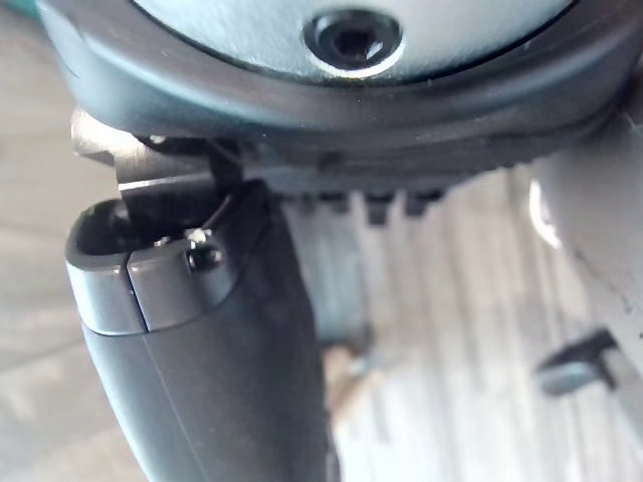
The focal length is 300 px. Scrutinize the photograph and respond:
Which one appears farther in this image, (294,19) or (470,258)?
(470,258)

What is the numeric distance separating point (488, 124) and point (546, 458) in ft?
2.80

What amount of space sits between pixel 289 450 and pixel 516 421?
781 mm

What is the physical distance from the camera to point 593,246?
0.10 metres

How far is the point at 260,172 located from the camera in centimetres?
6.5

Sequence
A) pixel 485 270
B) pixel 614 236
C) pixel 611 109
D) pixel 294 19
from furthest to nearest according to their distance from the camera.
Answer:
pixel 485 270 > pixel 614 236 > pixel 611 109 > pixel 294 19

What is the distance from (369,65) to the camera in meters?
0.05

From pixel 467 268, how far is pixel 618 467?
19.12 inches

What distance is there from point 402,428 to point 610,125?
2.759ft

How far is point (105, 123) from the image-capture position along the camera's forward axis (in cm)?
5.4

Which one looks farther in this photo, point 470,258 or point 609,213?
point 470,258

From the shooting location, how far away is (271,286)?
6.3cm

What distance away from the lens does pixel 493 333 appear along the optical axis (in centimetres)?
62.8

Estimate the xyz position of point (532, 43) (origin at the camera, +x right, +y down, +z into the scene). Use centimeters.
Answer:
(3.1, -3.0, 4.5)

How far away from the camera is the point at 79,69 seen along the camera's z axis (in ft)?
0.15

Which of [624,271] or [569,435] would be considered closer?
[624,271]

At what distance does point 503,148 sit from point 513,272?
0.62 meters

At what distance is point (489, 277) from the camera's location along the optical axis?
60.7cm

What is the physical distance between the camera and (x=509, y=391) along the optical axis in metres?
0.64

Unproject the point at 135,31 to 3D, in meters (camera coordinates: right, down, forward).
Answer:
(-0.026, -0.028, 0.040)

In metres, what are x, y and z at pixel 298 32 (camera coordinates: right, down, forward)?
(-0.004, -0.029, 0.041)

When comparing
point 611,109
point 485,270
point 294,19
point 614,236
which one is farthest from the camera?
point 485,270

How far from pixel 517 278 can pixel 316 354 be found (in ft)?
2.06
